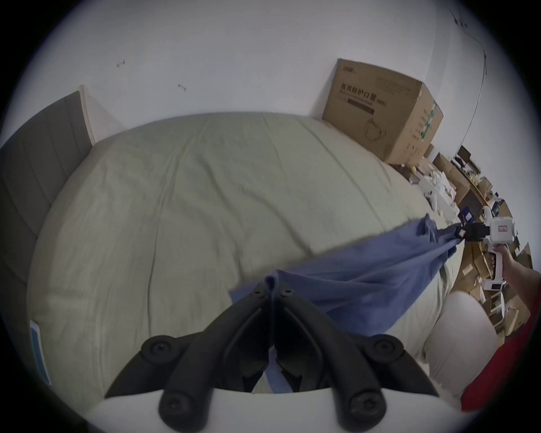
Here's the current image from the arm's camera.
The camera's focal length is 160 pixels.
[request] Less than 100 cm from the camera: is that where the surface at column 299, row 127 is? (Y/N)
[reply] Y.
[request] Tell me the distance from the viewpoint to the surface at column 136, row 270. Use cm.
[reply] 17.9 cm.
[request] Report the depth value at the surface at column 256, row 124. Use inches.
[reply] Estimated at 24.7 in.
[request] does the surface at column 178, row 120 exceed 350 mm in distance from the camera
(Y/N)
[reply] Y.
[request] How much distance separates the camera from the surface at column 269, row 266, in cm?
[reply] Close to 22.6 cm.
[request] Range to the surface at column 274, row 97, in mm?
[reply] Depth: 786 mm.
